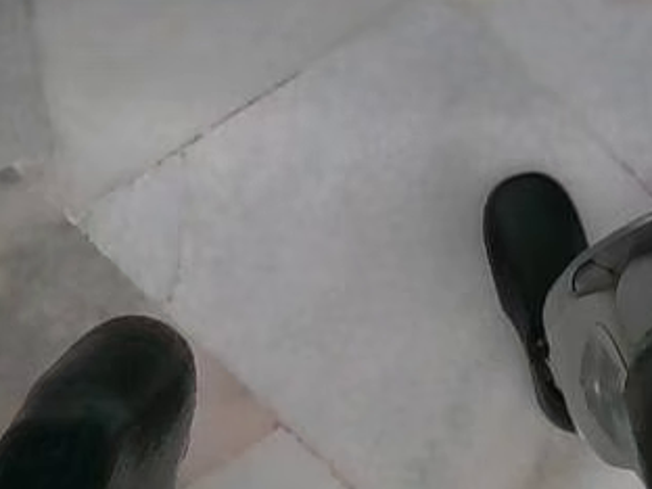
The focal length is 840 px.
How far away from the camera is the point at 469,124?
603mm

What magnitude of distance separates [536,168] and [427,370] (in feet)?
0.543

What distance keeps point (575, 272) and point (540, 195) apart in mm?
159

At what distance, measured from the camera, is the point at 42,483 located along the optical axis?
0.208ft

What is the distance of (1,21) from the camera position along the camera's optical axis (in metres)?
0.614

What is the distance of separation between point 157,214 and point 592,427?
14.89 inches

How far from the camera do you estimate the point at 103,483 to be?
66 mm

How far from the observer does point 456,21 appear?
1.961ft

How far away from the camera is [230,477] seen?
63.0 cm

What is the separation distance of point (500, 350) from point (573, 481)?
11.5cm

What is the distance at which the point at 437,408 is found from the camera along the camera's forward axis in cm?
61.8

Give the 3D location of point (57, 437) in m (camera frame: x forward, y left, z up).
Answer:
(0.069, 0.022, -0.016)

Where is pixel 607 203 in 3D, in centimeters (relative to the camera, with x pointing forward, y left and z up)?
(59.5, -20.0, 2.8)

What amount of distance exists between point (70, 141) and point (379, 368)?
0.912 ft

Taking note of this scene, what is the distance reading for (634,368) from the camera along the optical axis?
10.1 centimetres

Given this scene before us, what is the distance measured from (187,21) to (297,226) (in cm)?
16.1

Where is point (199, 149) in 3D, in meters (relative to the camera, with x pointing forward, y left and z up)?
(0.611, 0.089, 0.066)

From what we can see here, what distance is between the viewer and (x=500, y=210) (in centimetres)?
58.9
